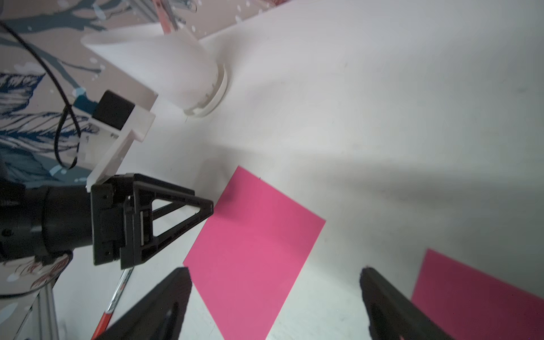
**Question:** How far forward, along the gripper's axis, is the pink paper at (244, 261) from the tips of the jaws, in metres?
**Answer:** 0.082 m

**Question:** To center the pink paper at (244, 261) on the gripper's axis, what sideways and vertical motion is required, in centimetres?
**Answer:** 3.3 cm left, 9.1 cm down

